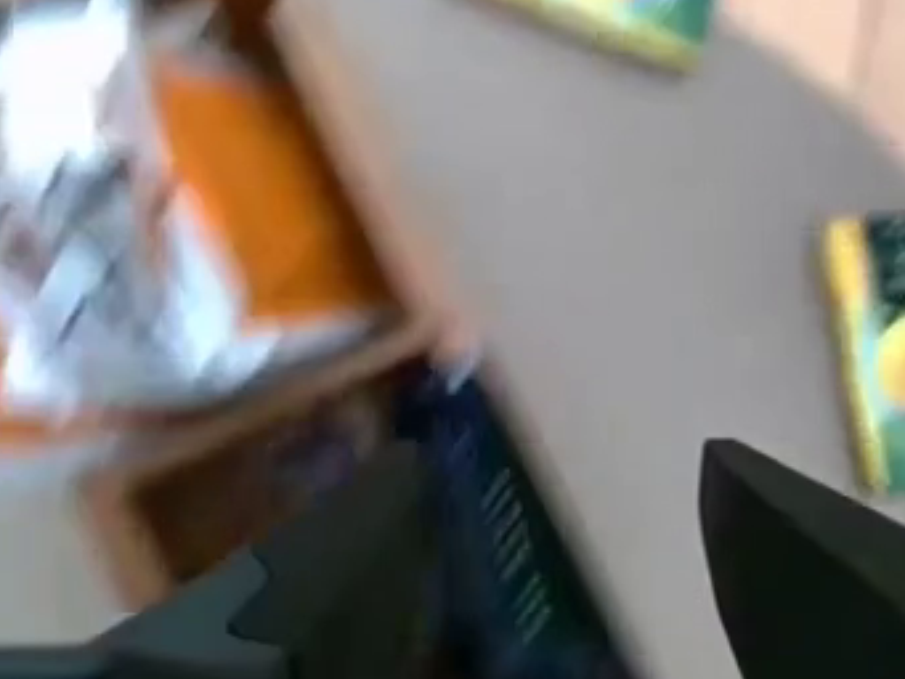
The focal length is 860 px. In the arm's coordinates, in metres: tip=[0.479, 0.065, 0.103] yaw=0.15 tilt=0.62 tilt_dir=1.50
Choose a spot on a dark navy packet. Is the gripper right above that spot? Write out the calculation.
Dark navy packet: pixel (502, 545)
Going straight down, the gripper lands at: (524, 497)
Error right in the picture ≈ -0.003 m
Error up in the picture ≈ -0.008 m
Picture right, in the arm's axes = (cos(yaw), sin(yaw)) = (cos(0.15), sin(0.15)) = (0.989, 0.149)
Picture up, in the arm's axes = (-sin(yaw), cos(yaw)) = (-0.149, 0.989)
Move = error right × picture right + error up × picture up = -0.003 × (0.989, 0.149) + (-0.008) × (-0.149, 0.989) = (-0.002, -0.008) m
Goal = tip + move = (0.479, 0.065) + (-0.002, -0.008) = (0.477, 0.057) m
Length of the move = √((-0.002)² + (-0.008)²) = 0.008 m
Lined up (within 0.02 m)? 0.008 < 0.02, so yes
